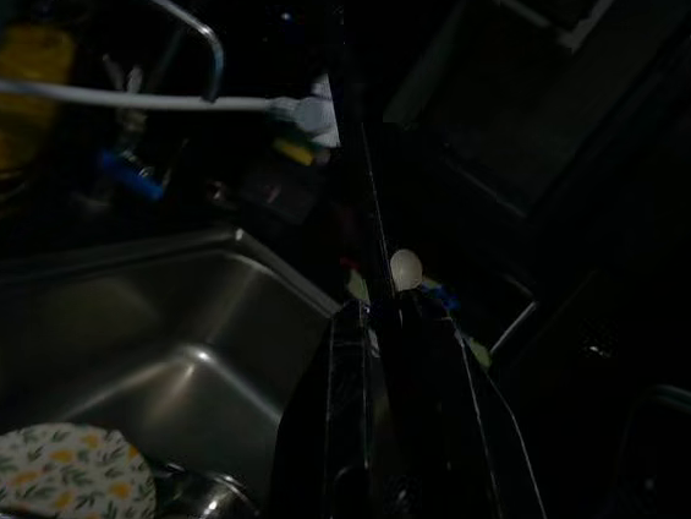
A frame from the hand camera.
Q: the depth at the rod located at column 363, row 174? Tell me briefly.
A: 10.4 cm from the camera.
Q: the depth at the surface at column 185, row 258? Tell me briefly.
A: 55.7 cm from the camera.
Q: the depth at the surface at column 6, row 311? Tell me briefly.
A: 36.5 cm from the camera.
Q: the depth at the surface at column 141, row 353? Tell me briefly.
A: 55.7 cm from the camera.
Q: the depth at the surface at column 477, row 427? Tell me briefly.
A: 6.9 cm from the camera.
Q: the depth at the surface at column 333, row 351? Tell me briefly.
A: 8.5 cm from the camera.
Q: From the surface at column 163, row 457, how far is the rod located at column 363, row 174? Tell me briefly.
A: Roughly 51.7 cm.
